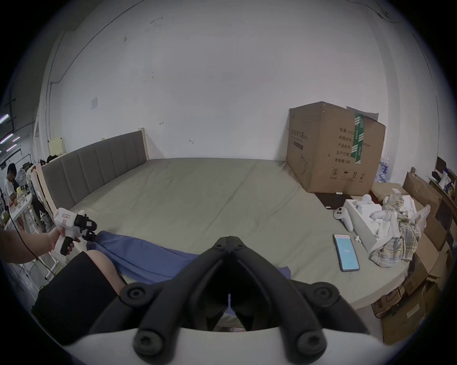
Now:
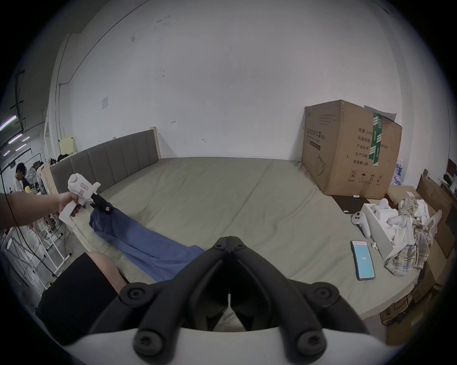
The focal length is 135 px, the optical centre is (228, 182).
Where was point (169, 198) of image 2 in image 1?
[157, 197]
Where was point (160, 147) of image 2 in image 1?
[148, 148]
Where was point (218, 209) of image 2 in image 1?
[204, 206]
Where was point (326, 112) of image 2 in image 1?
[309, 113]
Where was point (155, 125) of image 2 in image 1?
[144, 126]
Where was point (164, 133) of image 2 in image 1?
[152, 134]
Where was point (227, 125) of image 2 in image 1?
[214, 127]
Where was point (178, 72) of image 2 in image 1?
[168, 74]
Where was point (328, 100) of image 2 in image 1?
[313, 102]
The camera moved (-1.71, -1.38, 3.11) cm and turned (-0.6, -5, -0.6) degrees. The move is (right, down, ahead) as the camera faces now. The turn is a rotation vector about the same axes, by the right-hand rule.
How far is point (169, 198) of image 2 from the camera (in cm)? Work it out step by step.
In image 1: (157, 197)
Lens distortion: too large to triangulate
Depth: about 65.0 cm
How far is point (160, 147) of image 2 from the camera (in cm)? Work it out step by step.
In image 1: (148, 148)
Lens distortion: too large to triangulate
Depth: about 141.6 cm
